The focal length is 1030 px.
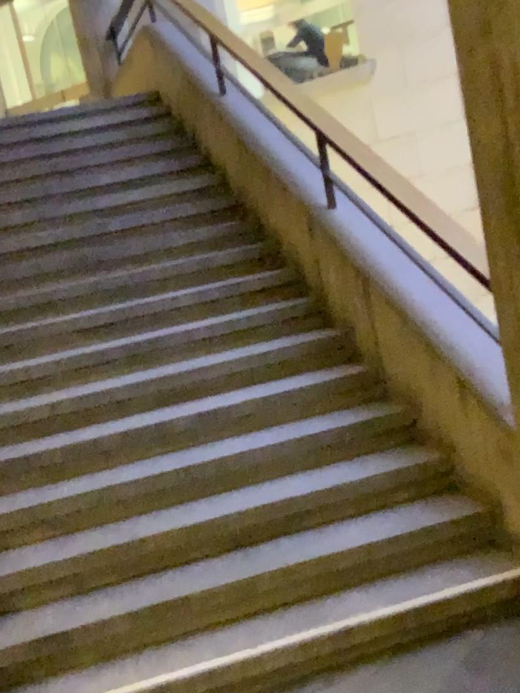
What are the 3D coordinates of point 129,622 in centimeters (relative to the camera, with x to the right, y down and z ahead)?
(-46, 97, 358)

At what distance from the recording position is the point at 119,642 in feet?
11.5

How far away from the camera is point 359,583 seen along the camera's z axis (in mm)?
3663

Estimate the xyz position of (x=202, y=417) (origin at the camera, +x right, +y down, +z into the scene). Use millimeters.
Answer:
(-253, 315, 4570)

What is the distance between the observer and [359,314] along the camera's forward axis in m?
4.77

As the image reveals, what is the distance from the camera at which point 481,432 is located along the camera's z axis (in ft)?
12.5

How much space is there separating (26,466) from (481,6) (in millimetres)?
2556

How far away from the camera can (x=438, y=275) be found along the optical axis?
13.9ft

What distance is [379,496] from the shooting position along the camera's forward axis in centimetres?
407

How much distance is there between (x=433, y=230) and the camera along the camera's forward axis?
404 cm

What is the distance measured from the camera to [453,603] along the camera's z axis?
3469mm

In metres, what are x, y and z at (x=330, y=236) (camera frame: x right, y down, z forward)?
(0.34, -0.53, 5.02)

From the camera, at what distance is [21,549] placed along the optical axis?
386cm
